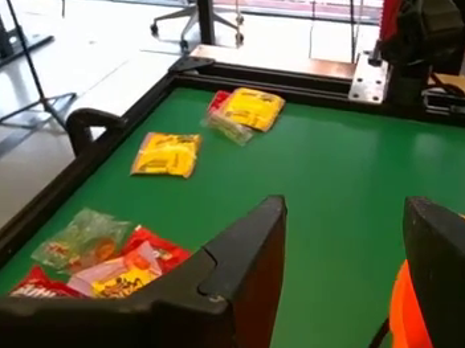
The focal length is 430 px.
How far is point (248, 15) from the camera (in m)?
3.38
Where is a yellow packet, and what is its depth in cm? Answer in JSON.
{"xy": [166, 156], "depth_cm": 52.6}
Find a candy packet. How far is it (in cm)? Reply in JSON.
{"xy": [84, 244], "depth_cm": 40.7}
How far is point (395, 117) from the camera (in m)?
0.63
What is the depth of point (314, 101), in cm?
65.0
